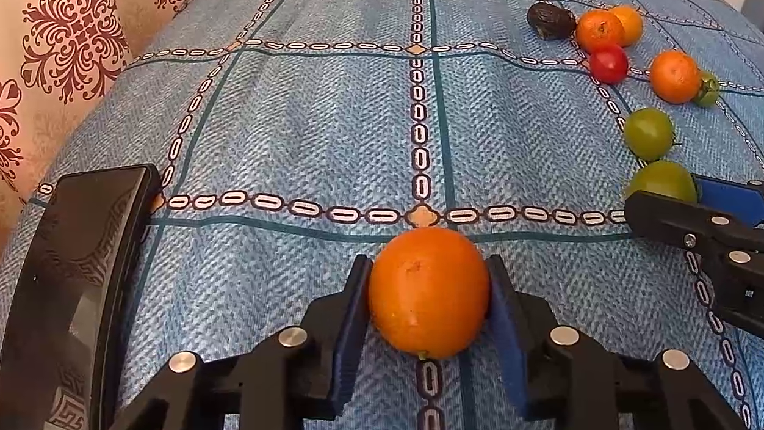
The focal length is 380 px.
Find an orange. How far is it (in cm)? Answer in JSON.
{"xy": [428, 283], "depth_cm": 9.7}
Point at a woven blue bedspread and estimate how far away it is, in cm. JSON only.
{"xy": [343, 90], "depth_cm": 19.9}
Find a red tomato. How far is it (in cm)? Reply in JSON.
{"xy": [607, 65], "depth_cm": 22.4}
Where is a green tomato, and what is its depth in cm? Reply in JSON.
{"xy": [648, 132], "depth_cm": 17.3}
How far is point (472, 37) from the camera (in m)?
0.242
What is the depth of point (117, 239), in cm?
11.7
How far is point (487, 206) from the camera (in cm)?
15.3
